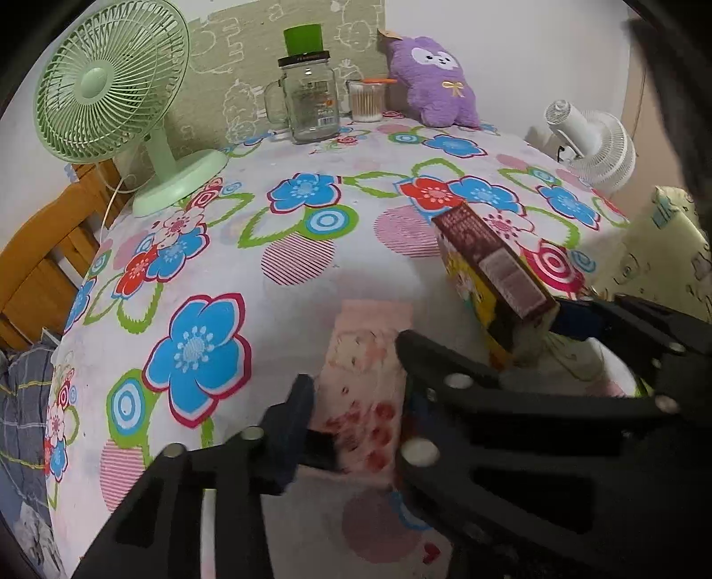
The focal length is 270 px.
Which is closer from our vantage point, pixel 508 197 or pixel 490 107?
pixel 508 197

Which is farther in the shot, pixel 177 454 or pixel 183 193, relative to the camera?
pixel 183 193

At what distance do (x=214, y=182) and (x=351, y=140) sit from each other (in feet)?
0.641

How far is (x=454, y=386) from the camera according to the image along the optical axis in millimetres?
70

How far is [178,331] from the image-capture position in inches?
6.19

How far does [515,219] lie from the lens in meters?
0.201

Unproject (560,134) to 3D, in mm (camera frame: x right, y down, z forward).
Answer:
(502, -441, 431)

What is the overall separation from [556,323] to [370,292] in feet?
0.351

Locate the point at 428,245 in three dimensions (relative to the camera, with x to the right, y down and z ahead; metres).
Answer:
(0.049, -0.046, 0.185)

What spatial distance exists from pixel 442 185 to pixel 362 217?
95 millimetres

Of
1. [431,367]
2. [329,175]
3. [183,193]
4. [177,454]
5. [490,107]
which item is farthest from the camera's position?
[490,107]

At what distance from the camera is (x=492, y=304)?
104mm

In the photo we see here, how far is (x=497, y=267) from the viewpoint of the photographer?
10.5 centimetres

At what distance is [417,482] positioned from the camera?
0.159 ft

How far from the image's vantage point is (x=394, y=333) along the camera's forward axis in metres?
0.131

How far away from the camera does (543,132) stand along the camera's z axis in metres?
0.563

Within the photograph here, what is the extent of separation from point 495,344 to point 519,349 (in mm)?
14

